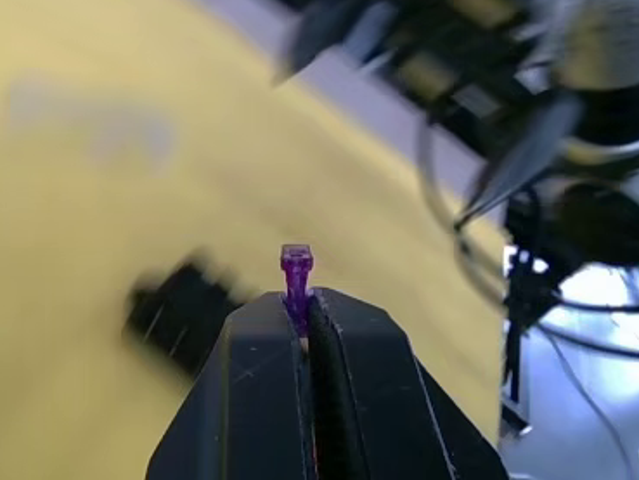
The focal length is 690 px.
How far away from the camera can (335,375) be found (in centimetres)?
7.3

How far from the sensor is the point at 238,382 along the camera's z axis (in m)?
0.068

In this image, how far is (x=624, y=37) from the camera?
0.978 feet

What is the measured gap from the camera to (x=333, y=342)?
0.077 metres

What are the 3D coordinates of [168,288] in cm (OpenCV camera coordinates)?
(-6.6, 2.1, 29.1)

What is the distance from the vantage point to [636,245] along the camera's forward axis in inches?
17.56

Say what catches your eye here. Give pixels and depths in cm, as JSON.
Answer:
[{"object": "tiny purple-pink fuse", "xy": [296, 267], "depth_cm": 10.1}]

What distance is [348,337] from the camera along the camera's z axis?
0.076 m

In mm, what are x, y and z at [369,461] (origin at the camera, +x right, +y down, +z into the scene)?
(4, 20, 62)

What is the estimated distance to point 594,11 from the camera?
0.937 feet

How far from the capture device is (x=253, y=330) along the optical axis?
0.078 meters
